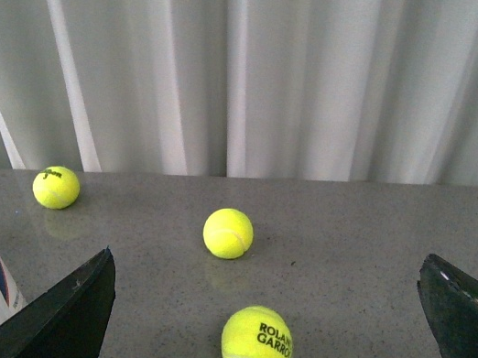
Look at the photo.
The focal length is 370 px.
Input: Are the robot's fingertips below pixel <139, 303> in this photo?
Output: No.
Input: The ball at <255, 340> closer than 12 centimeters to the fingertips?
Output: No.
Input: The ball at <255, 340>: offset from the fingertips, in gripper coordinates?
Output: 1.4 centimeters right, then 21.9 centimeters down, then 13.5 centimeters forward.
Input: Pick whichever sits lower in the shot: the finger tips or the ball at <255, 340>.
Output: The ball at <255, 340>.
